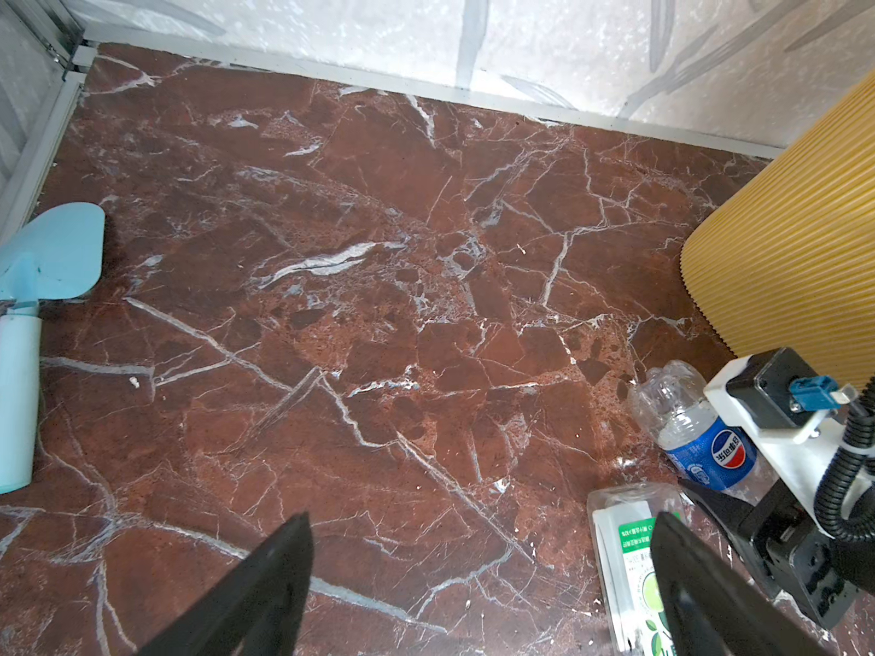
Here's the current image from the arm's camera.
The distance from the fingertips to the marble @ 379,310 is 24.7 cm.
The axial distance from the jaws to the pale blue trowel @ 47,263 is 18.8 cm.
The alignment correction needed for the pale blue trowel @ 47,263 in the gripper's own frame is 29.7 cm left and 1.1 cm up.
